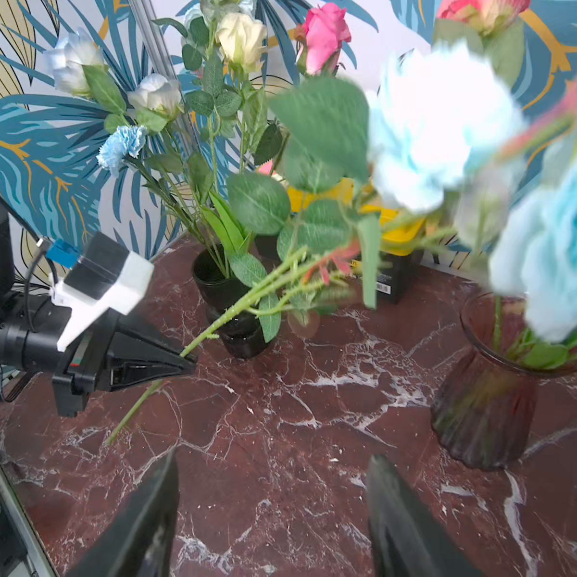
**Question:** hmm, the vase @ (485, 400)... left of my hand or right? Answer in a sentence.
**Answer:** For alignment with the vase @ (485, 400), the direction of travel is right.

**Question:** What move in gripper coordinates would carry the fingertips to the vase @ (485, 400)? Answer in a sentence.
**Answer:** Measured from the fingertips in the end effector's frame, the vase @ (485, 400) lies 22.2 centimetres to the right, 16.3 centimetres down and 18.9 centimetres forward.

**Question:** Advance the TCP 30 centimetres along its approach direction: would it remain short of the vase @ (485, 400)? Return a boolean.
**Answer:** false

